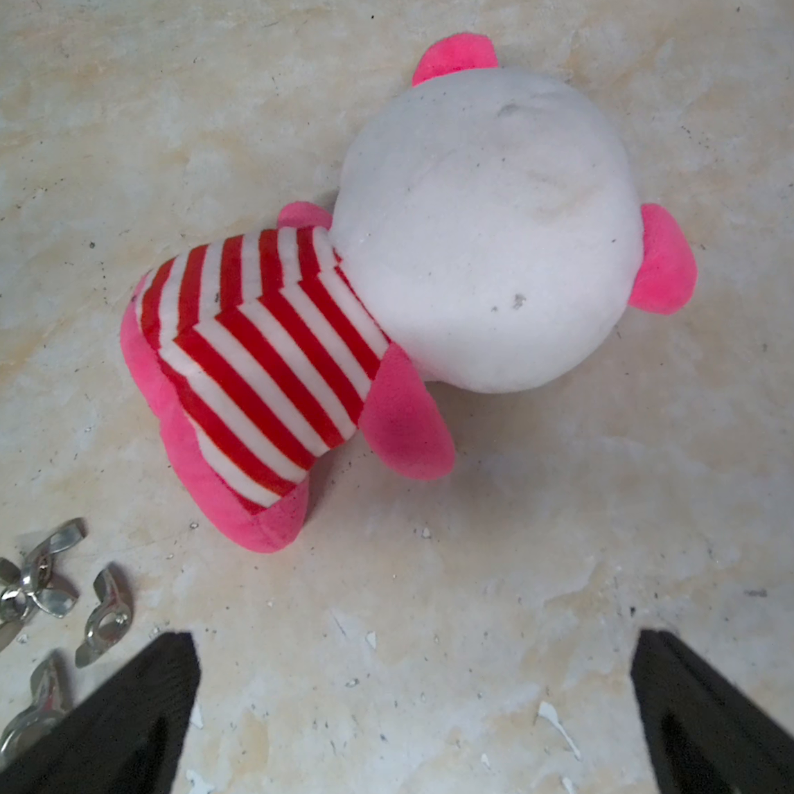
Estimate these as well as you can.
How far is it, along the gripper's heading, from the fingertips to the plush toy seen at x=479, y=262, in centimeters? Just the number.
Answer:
7.7
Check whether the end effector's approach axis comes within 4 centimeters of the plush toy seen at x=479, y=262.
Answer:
no
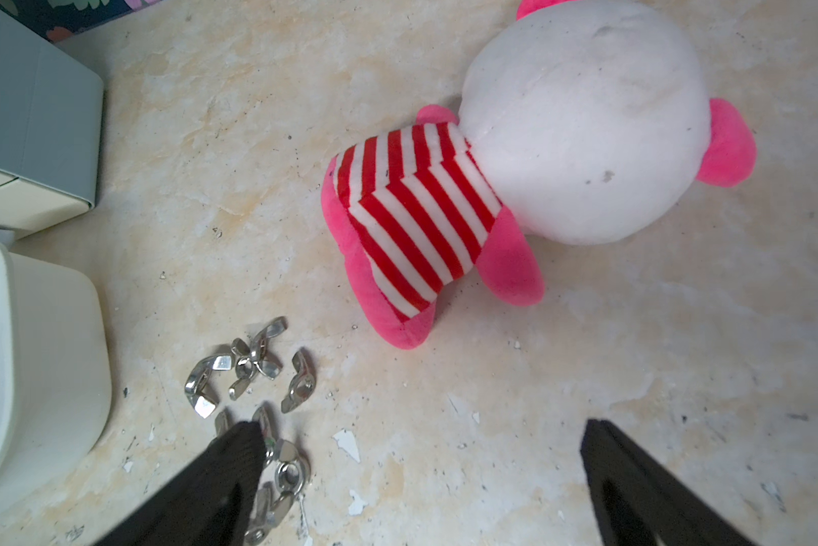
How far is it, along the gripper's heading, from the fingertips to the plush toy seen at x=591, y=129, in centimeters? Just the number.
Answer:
7.7
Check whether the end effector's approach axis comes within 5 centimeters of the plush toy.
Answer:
no
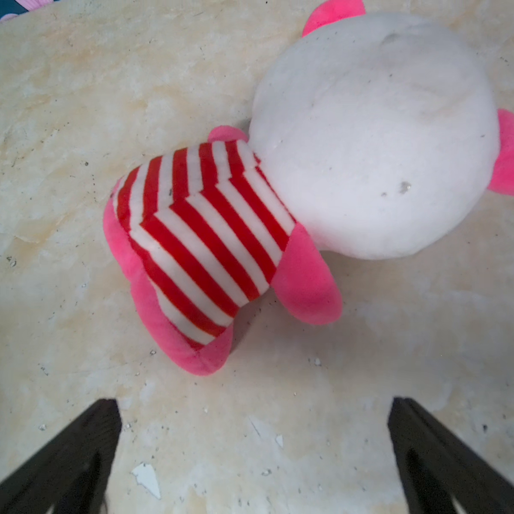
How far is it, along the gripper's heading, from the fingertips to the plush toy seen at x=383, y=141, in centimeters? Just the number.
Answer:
5.0
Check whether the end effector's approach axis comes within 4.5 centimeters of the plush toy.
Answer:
no
